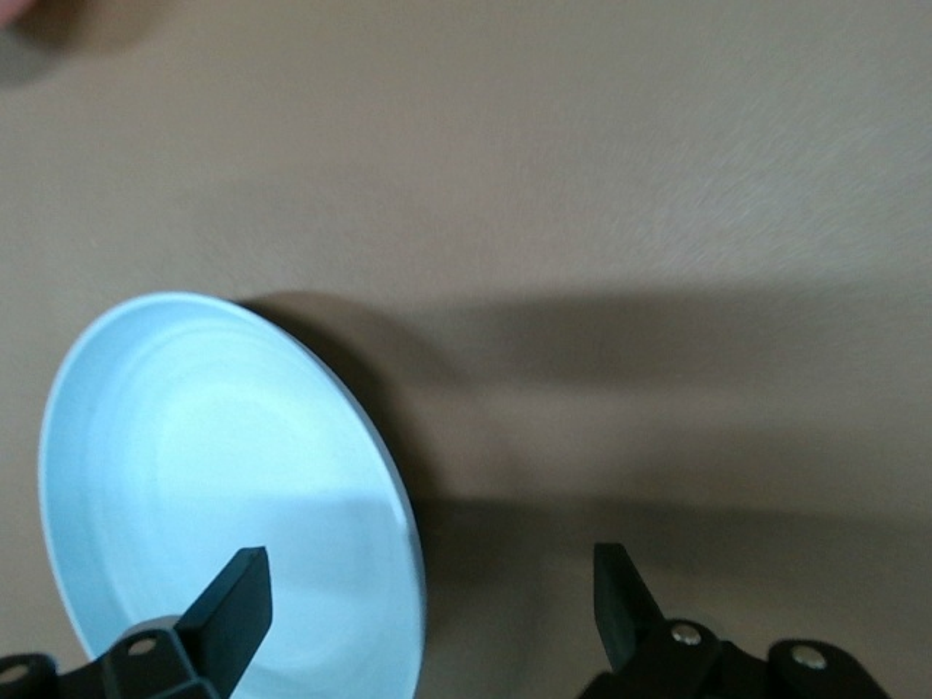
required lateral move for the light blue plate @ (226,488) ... left
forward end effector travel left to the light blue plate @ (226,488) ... 0.079 m
